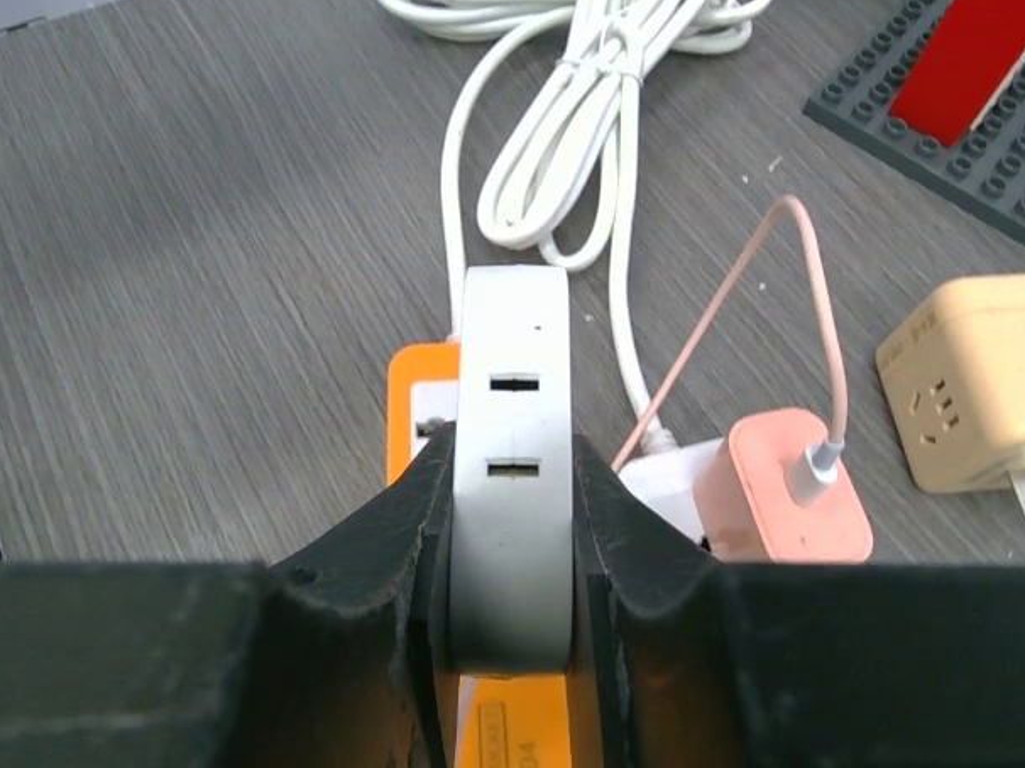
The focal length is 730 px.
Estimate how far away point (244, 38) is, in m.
0.351
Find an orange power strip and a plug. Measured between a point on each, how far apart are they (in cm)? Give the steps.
Orange power strip: at (518, 729), depth ≈ 19.6 cm
Plug: at (777, 498), depth ≈ 18.1 cm
Difference in the image plane ≈ 9.2 cm
Depth difference = 19.6 − 18.1 = 1.5 cm
Total distance = √(difference in the image plane² + depth difference²) = √(9.2² + 1.5²) = 9.3 cm
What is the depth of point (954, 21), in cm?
28.5
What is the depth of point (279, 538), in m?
0.243
